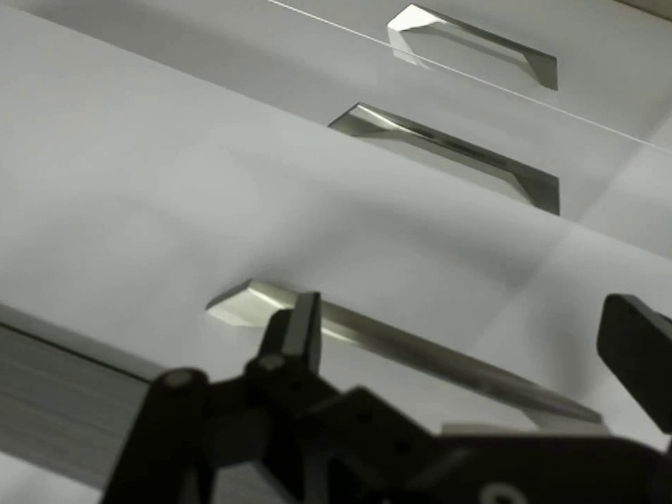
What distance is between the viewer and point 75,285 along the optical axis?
0.25 meters

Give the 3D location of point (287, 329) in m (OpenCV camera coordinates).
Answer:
(-0.013, 0.021, 0.137)

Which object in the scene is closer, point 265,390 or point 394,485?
point 394,485

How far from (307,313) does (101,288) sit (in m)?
0.15

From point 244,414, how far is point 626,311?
0.358ft

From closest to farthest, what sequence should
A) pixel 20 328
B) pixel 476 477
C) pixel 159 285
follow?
pixel 476 477 → pixel 20 328 → pixel 159 285

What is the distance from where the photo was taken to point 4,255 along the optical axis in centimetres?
25.7

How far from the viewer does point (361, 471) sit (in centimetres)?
8.4

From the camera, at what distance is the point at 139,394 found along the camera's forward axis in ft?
0.64

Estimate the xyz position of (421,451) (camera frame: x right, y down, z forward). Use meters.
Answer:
(0.014, 0.032, 0.083)

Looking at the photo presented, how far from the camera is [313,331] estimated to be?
0.14m

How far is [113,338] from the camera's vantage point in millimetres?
237

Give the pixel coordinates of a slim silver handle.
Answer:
[416,353]

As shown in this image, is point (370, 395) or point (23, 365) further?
point (23, 365)

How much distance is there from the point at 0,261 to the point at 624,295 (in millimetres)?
268

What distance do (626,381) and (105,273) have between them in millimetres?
231

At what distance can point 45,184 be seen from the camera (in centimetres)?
29.3

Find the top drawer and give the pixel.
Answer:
[157, 196]

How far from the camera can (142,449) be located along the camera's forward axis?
0.09m
